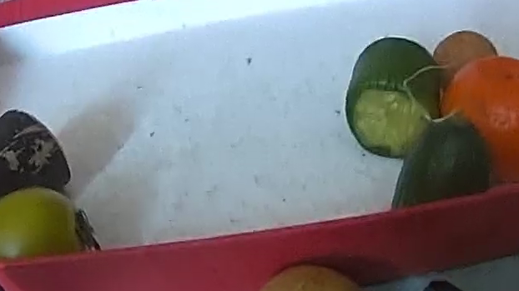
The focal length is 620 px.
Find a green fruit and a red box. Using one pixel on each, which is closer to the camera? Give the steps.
Green fruit: pixel (391, 101), depth ≈ 19.8 cm
Red box: pixel (188, 274), depth ≈ 15.7 cm
Compare the depths: 15.7 < 19.8
Closer to the camera: red box
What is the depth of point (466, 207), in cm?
14.5
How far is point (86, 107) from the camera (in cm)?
26.7
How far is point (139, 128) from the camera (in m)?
0.247
